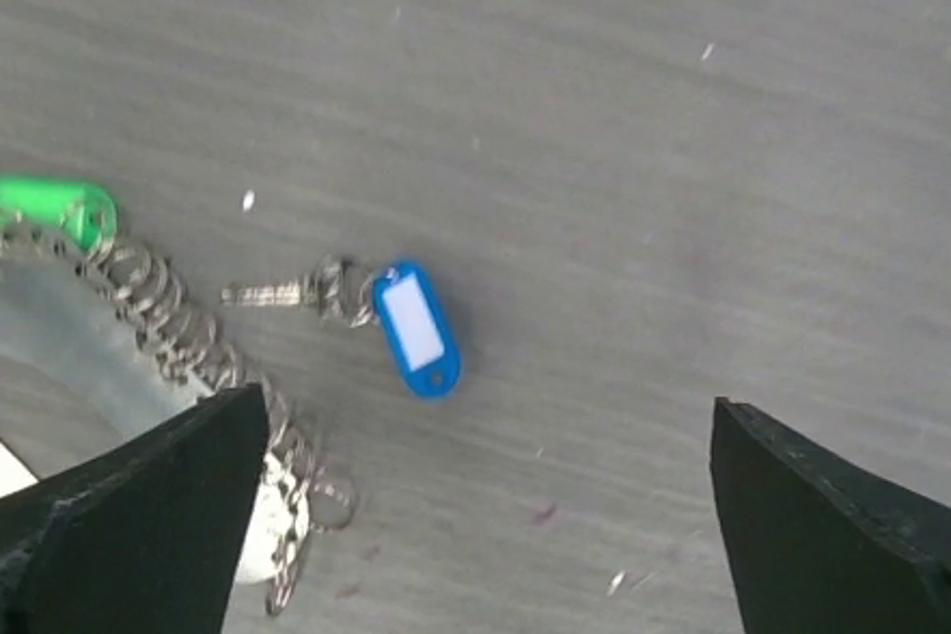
| the blue key at 412,318 side relative to gripper (left/right) | left |
| lateral move to align with the green key at 72,205 | left 142 mm |
| forward TCP travel left to the blue key at 412,318 | 99 mm |
| axial distance tip to the green key at 72,205 | 128 mm |
